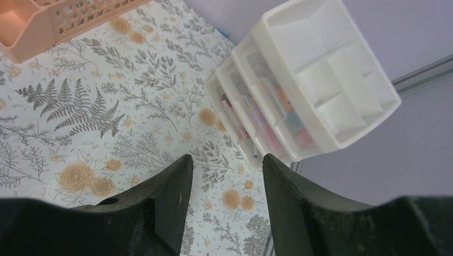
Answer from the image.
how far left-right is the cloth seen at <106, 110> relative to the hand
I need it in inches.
left by 8.7 inches
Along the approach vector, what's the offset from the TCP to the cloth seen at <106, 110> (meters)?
0.210 meters
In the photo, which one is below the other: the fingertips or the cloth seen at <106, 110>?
the fingertips
